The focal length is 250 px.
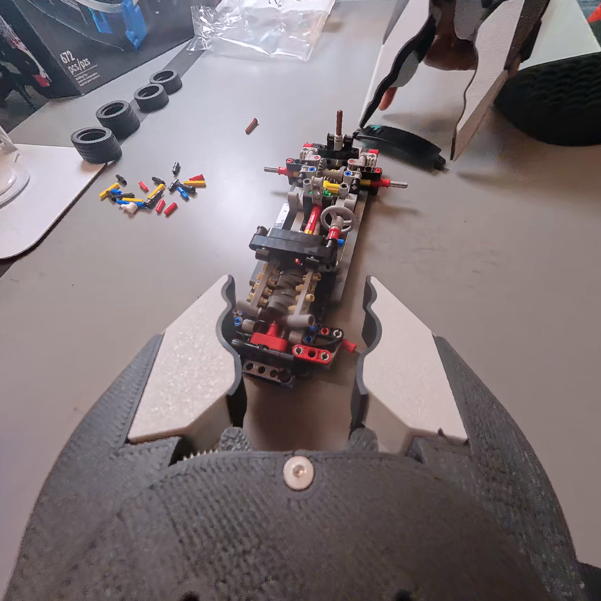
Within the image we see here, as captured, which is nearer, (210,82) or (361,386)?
(361,386)

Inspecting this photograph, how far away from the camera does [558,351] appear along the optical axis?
16.3cm

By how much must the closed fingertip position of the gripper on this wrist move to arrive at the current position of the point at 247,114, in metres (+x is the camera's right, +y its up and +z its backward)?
(-0.069, 0.227, -0.175)

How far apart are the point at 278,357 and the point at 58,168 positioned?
14.48 inches

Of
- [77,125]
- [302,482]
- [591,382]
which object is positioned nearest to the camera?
[302,482]

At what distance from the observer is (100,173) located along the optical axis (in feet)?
0.97

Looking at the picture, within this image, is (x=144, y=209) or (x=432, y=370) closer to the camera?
(x=432, y=370)

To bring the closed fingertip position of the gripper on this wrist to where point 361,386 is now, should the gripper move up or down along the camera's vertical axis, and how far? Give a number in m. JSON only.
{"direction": "down", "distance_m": 0.039}

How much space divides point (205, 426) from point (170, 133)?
0.38 meters

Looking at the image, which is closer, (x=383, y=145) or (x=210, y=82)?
(x=383, y=145)

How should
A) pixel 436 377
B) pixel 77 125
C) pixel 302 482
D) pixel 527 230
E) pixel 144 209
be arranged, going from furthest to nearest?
1. pixel 77 125
2. pixel 144 209
3. pixel 527 230
4. pixel 436 377
5. pixel 302 482

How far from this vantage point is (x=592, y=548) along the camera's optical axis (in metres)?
0.12

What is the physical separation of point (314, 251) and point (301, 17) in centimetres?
49.0

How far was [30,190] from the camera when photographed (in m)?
0.28

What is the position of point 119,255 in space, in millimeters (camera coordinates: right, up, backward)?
(-169, 42, -235)

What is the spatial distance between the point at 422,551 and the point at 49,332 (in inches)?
10.82

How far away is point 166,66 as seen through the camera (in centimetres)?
41.7

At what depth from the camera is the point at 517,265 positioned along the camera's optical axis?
19.4cm

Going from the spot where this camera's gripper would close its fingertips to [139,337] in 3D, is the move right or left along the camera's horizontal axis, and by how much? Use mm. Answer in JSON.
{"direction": "left", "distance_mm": 124}

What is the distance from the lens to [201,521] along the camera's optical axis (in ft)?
0.14

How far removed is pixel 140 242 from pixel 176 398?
0.734 ft

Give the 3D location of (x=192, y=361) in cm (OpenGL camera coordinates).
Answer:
(-3.4, -1.9, -8.0)

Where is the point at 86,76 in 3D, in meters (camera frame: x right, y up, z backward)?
(-0.326, 0.341, -0.384)

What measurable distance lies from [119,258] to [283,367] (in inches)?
7.64

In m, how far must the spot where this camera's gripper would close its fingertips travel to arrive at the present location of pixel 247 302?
0.04

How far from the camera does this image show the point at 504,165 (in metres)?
0.24

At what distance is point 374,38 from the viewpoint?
0.40 m
